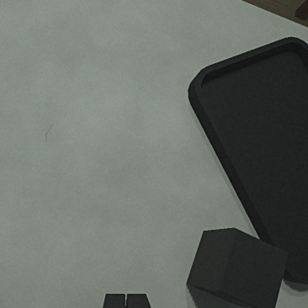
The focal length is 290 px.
fingertips → the tray at (282,150):
7.7 inches
fingertips → the cube at (239,269):
3.2 inches
